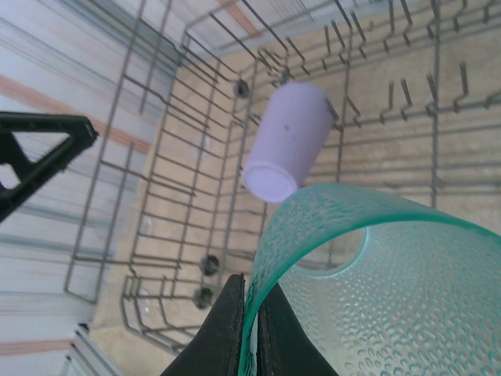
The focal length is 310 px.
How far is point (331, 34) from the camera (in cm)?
52.3
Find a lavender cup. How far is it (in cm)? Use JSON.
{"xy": [286, 141], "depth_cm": 30.9}
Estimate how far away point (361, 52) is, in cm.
46.7
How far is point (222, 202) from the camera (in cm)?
56.5
